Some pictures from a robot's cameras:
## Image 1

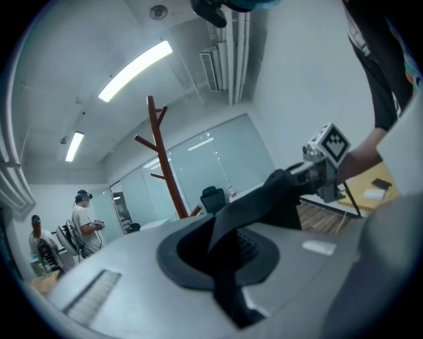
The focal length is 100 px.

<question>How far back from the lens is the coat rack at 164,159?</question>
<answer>I'd estimate 0.36 m.</answer>
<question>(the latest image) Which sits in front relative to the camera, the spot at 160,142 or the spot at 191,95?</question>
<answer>Closer: the spot at 160,142</answer>
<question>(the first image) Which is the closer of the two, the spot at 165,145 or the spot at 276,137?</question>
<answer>The spot at 276,137 sits closer.</answer>
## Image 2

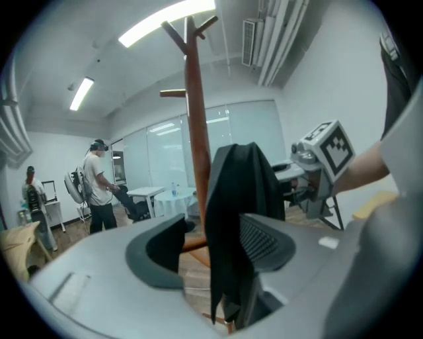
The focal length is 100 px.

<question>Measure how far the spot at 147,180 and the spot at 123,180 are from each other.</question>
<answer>~1.37 m</answer>
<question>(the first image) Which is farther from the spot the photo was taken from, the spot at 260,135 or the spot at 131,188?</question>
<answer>Farther: the spot at 131,188</answer>
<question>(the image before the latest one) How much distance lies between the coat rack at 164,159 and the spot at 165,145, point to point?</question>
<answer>Looks like 2.55 m.</answer>
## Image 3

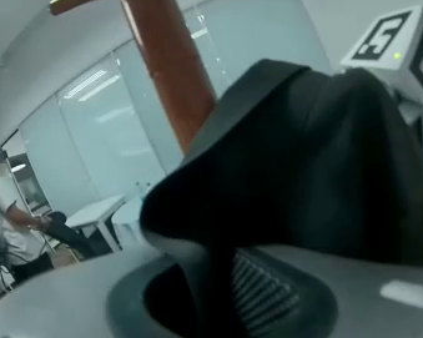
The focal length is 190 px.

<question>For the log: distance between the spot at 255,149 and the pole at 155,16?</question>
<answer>That's roughly 0.10 m.</answer>
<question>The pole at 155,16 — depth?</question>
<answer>Its depth is about 0.09 m.</answer>
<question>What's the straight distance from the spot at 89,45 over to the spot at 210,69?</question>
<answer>They're about 1.62 m apart.</answer>
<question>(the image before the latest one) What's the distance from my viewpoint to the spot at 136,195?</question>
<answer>I'd say 1.78 m.</answer>
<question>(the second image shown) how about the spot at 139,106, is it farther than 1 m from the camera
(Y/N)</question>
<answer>Y</answer>
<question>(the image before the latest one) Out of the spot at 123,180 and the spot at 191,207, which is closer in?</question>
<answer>The spot at 191,207, it seems.</answer>
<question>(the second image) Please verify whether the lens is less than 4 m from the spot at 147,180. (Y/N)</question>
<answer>Y</answer>
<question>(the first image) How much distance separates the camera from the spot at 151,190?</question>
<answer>2.53 m from the camera.</answer>
